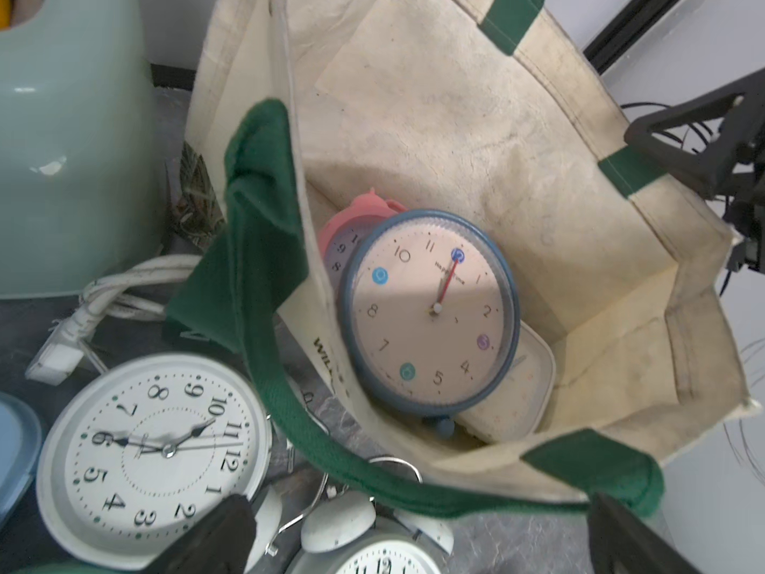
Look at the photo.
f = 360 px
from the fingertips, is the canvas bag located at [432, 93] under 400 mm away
Yep.
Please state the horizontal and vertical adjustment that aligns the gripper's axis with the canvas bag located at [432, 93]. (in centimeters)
Right 0.9 cm; up 9.7 cm.
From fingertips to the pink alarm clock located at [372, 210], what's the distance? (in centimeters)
24.5 cm.
